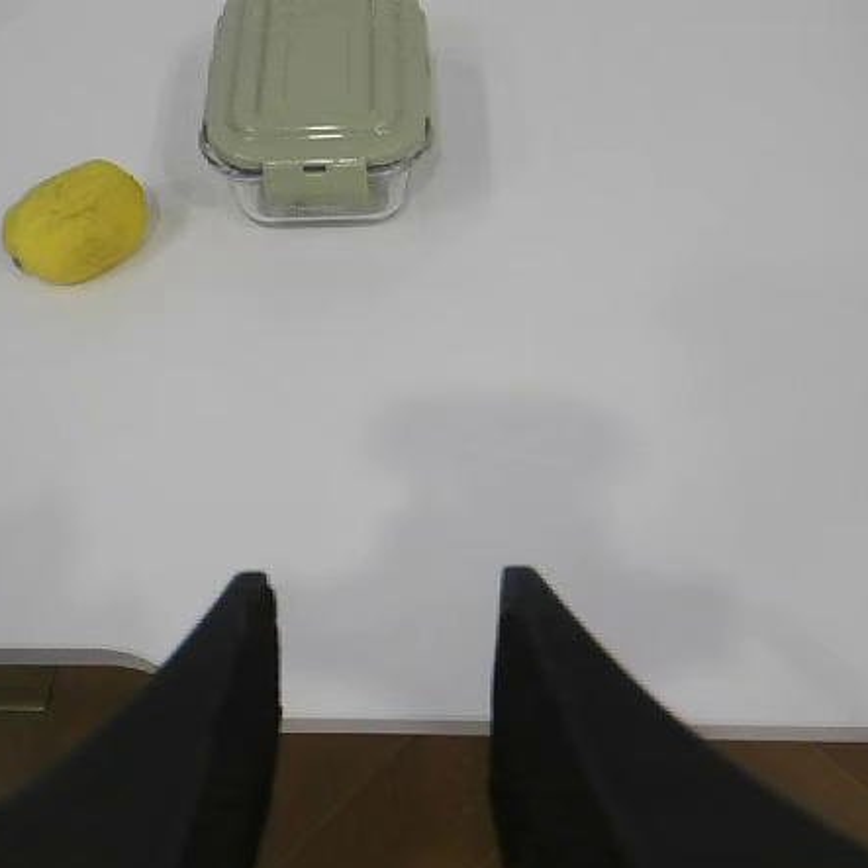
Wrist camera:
In 3D, how far are the fingertips from the lemon seen at (77, 224)?
[A] 149.4 in [B] 68.1 in [C] 14.1 in [D] 31.0 in
C
